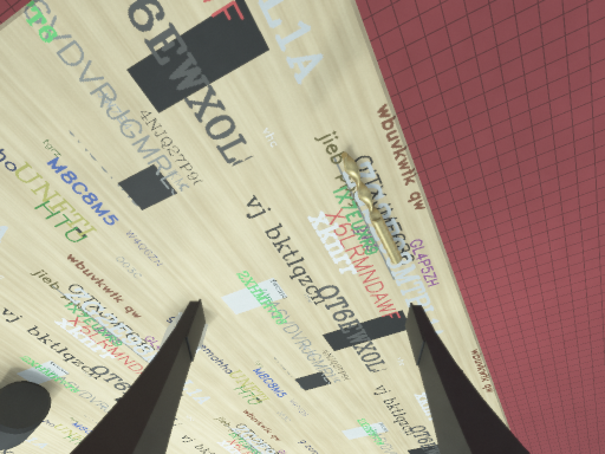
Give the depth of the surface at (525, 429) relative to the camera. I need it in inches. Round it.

74

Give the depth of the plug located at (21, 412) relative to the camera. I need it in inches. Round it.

12

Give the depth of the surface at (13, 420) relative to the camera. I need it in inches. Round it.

11

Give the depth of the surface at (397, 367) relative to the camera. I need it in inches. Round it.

11

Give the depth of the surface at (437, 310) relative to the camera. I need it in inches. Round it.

10

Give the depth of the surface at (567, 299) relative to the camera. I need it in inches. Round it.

52

